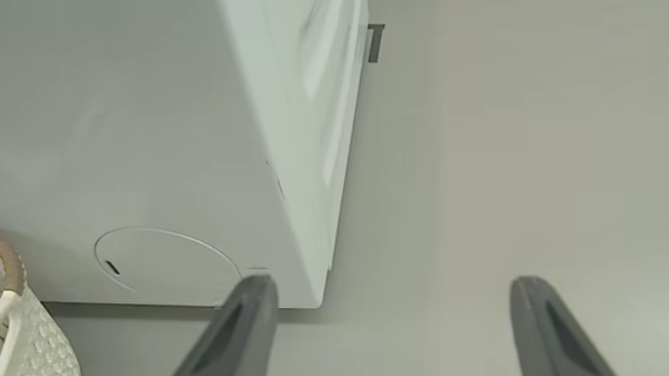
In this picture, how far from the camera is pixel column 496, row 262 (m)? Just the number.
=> 0.541
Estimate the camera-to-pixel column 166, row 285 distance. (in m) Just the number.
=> 0.484
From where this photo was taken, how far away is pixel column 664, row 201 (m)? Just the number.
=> 0.565
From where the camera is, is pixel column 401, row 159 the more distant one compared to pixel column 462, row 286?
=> yep
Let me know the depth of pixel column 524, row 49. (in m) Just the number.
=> 0.777
